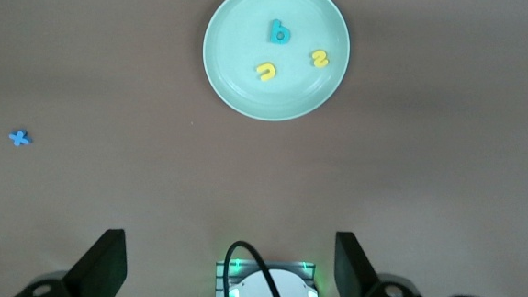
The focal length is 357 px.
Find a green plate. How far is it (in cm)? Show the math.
Position in the image: (236, 86)
Opposite edges: (203, 50), (350, 50)
Apparent size = 350 - 203 = 147 px
Real size ≈ 19.8 cm
Distance from the camera = focal length * real size / apparent size = 357 * 19.8 / 147 = 48.1 cm
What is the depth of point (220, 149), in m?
0.577
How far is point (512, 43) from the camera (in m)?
0.507
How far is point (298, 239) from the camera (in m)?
0.672
